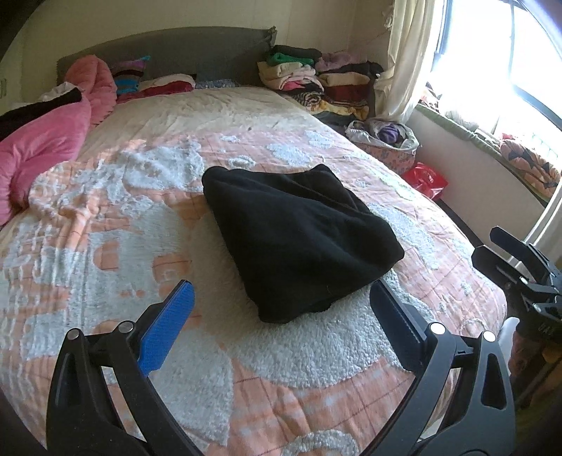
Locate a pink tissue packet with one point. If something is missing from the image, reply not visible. not visible
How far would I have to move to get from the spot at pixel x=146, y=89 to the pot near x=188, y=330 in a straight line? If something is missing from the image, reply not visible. not visible
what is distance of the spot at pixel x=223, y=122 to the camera 0.702 metres.
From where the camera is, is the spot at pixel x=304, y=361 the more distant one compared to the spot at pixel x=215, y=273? No.
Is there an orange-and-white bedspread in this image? Yes.
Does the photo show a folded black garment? Yes.
